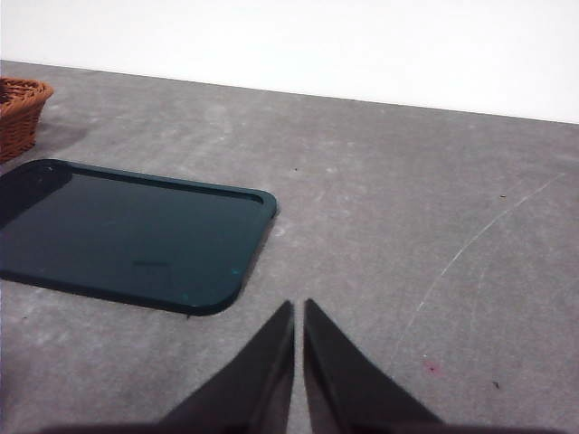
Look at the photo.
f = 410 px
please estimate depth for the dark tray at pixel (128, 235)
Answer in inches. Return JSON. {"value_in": 13.3}
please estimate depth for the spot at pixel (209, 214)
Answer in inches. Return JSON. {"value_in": 14.6}
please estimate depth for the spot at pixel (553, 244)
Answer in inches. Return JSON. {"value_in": 14.5}
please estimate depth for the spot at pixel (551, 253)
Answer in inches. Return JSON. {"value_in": 14.0}
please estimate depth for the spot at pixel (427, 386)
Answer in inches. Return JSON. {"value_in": 9.4}
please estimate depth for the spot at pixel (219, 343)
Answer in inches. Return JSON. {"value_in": 10.1}
